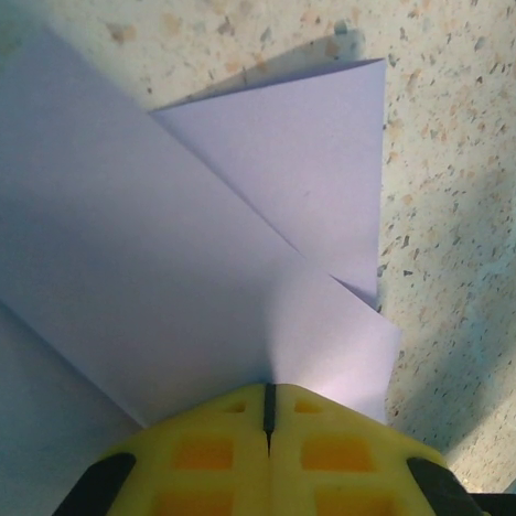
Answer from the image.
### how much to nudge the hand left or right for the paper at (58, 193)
left 2.7 cm

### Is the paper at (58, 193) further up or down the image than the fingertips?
up

